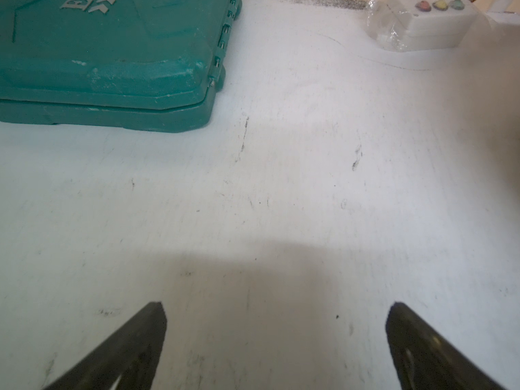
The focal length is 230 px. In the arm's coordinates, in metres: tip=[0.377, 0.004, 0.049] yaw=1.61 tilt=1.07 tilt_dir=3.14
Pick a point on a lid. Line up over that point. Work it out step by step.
Lid: pixel (125, 44)
Spot straight below the gripper: (273, 322)
Error right in the image ~ -0.104 m
Error up in the image ~ 0.149 m
Image right, in the arm's axes = (cos(yaw), sin(yaw)) = (cos(1.61), sin(1.61)) = (-0.039, 0.999)
Image up, in the arm's axes = (-sin(yaw), cos(yaw)) = (-0.999, -0.039)
Move = error right * image right + error up * image up = -0.104 * (-0.039, 0.999) + 0.149 * (-0.999, -0.039) = (-0.145, -0.110) m
New position = tip + move = (0.377, 0.004) + (-0.145, -0.110) = (0.232, -0.106) m
Distance to move = sqrt((-0.145)**2 + (-0.110)**2) = 0.182 m
Lined up already (within 0.02 m)? 0.182 >= 0.02, so no
